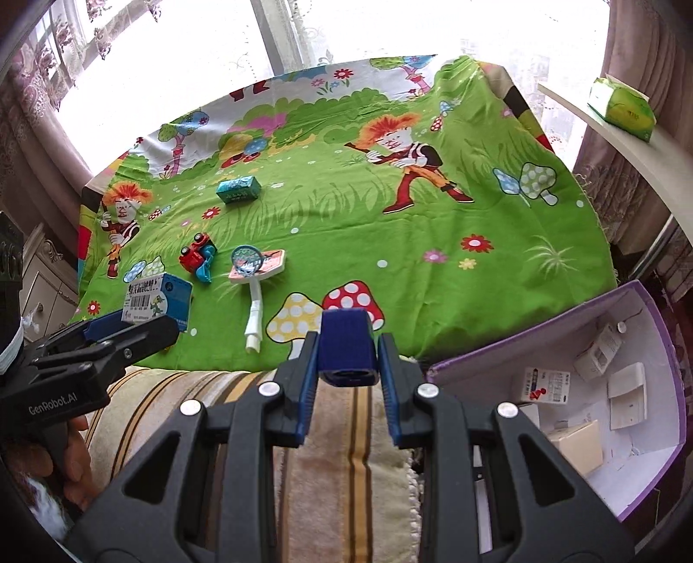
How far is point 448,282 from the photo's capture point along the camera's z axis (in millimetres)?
242

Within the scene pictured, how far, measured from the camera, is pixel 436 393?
0.077 meters

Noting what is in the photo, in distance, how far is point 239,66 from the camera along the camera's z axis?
0.494 metres

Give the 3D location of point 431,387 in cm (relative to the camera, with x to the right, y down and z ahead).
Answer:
(2.7, 3.9, 7.9)

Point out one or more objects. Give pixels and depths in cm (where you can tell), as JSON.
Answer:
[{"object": "purple bin", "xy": [663, 329]}, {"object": "small dark blue block", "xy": [345, 353], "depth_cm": 10.5}, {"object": "cloth", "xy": [390, 225], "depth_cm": 30.5}]

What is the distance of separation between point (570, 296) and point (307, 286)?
0.914 ft

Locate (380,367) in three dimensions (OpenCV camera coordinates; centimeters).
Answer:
(1.2, 3.9, 10.0)

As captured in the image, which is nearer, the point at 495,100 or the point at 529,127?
the point at 529,127

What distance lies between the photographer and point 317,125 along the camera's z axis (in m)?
0.488

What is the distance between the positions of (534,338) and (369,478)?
19.0cm

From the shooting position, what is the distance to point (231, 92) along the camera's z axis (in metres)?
0.513

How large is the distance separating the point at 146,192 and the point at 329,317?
2.046 ft

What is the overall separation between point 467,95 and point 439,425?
1.513 ft

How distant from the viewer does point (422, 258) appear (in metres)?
0.268

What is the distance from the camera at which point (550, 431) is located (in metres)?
0.194

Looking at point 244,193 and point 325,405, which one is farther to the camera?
point 244,193

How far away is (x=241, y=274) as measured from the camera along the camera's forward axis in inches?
10.21

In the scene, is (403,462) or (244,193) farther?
(244,193)
